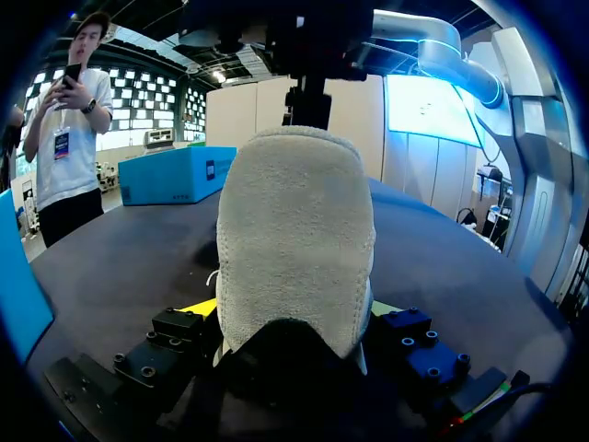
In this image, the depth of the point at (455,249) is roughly 23.2 cm.
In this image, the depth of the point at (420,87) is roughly 123.1 cm.
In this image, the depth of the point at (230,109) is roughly 226.4 cm.
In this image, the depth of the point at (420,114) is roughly 137.3 cm.
